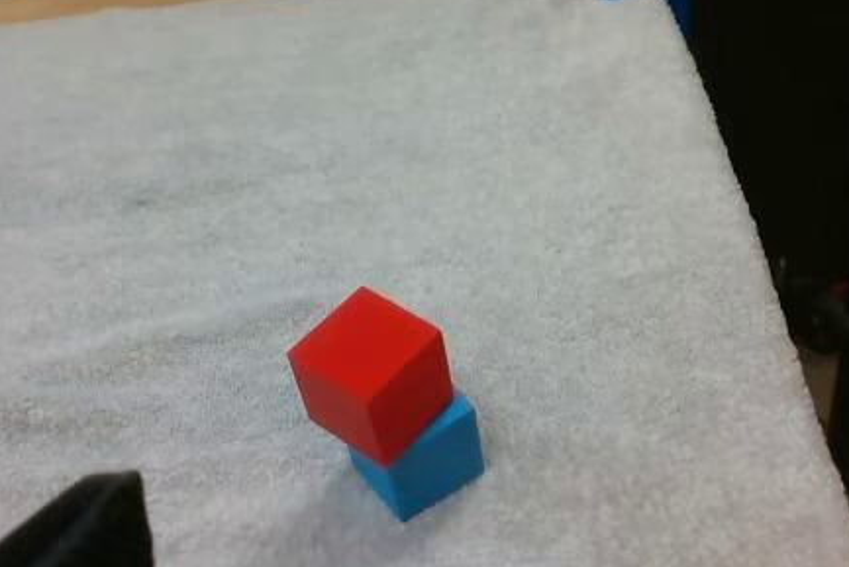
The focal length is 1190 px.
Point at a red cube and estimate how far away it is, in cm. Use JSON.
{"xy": [371, 367], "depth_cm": 39.8}
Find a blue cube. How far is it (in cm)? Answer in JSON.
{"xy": [442, 462], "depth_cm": 42.9}
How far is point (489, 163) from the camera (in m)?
0.59
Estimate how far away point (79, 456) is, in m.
0.47
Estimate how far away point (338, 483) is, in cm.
45.3
